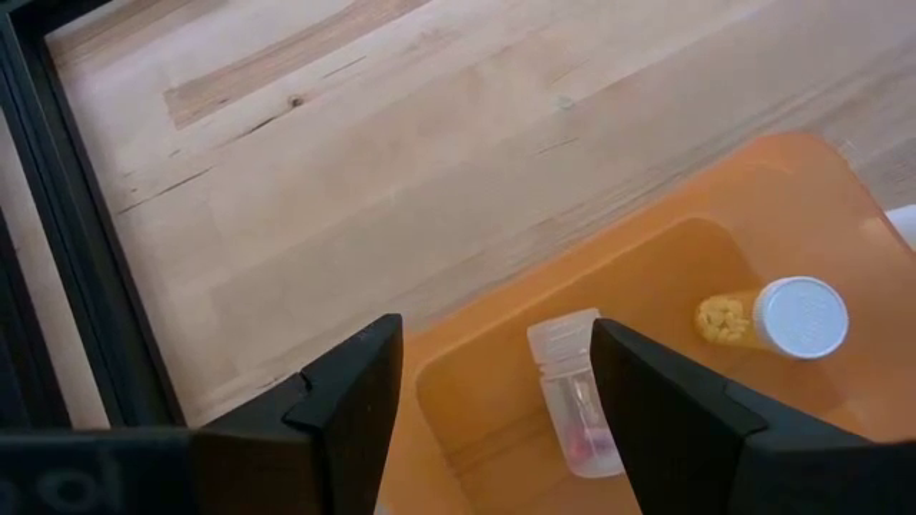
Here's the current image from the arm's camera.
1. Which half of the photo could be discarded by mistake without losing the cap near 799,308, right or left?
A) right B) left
B)
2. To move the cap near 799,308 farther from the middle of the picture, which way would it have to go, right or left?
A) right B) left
A)
